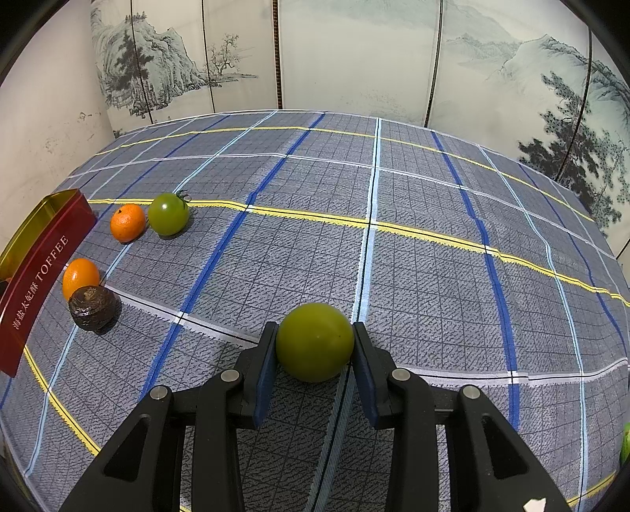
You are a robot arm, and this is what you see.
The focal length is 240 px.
> Tell me how far into the scene the green fruit located at (315, 336) sits, measured from the camera.
9cm from the camera.
> Exceeds 2cm in width: the green fruit located at (315, 336)?
Yep.
> Distance of the green tomato located at (169, 212) from the lens?
That's 16cm.
